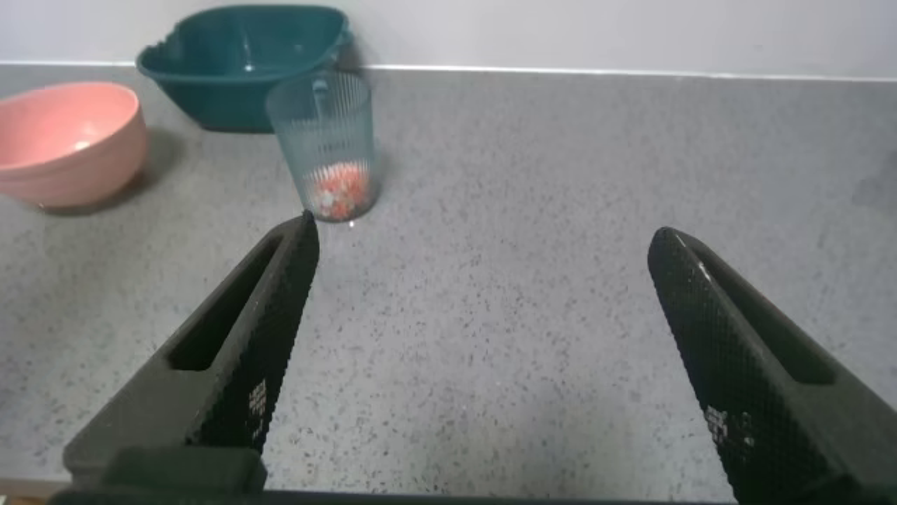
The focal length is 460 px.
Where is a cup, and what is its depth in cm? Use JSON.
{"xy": [324, 145], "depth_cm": 35.2}
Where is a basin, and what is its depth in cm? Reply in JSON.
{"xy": [245, 63], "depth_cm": 60.2}
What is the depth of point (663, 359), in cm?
31.7
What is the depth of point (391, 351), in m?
0.324
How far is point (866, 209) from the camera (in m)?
0.429
